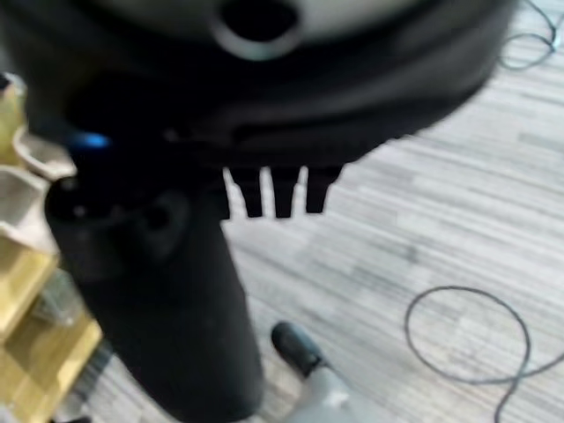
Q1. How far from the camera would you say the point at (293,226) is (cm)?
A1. 63.8

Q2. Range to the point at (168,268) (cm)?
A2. 7.0

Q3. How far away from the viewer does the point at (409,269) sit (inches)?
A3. 21.7

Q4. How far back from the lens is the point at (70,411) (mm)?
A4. 565

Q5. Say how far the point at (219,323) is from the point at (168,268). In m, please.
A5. 0.028

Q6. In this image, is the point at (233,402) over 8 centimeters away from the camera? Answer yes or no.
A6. Yes

